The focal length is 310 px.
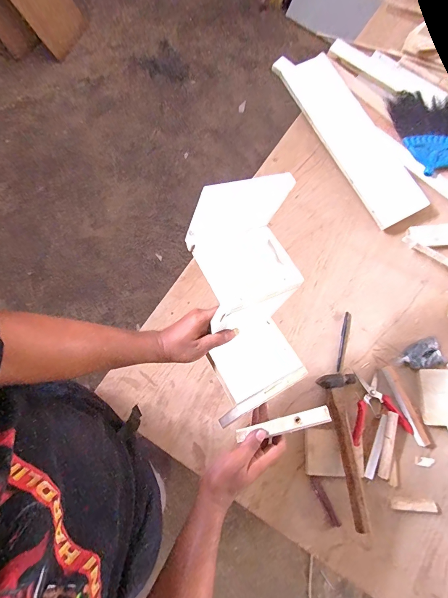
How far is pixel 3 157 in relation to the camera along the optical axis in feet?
4.84

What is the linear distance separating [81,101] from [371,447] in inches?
73.44

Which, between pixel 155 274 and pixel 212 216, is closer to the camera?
pixel 212 216

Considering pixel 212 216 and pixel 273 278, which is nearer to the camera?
pixel 212 216

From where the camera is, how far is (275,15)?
1737 millimetres

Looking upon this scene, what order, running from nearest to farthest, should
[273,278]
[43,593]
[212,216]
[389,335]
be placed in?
[43,593] → [212,216] → [273,278] → [389,335]

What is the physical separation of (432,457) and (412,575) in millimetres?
233

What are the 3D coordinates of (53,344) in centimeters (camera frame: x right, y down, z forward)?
(-21.9, 5.8, 40.2)

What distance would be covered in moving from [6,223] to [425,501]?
5.931 ft

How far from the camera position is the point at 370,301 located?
2.572 feet

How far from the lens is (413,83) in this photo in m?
0.89

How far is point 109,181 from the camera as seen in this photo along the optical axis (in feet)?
5.00

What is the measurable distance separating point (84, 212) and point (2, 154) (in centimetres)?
46.7

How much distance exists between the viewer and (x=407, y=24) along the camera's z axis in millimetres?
971

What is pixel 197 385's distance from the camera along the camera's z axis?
0.71 m

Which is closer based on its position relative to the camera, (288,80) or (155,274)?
(288,80)

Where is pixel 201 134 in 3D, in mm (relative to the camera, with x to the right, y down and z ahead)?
(-120, -879, 1673)

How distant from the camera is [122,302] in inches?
56.65

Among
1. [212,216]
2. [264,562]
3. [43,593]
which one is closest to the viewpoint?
[43,593]

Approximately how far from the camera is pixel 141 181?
1.56 metres

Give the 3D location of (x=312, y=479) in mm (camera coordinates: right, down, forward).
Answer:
(189, 385, 667)

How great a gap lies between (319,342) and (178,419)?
1.212 ft

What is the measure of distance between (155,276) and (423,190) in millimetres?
1086
